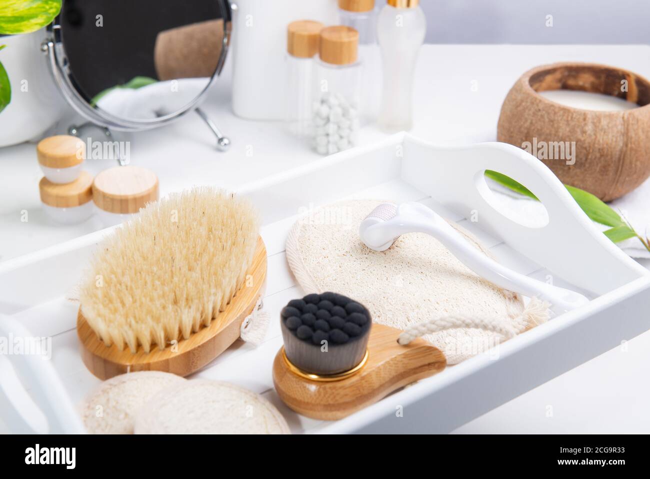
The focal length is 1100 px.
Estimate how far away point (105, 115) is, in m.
0.78
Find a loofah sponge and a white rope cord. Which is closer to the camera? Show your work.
Loofah sponge: at (403, 279), depth: about 59.3 cm
White rope cord: at (454, 325), depth: about 51.9 cm
Compare the depths: 51.9 < 59.3
Closer to the camera: white rope cord
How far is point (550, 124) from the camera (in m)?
0.72
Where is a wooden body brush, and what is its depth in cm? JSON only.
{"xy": [171, 286], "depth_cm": 53.3}
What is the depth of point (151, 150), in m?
0.83
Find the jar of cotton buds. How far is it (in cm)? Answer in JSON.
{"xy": [336, 91], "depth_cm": 83.9}
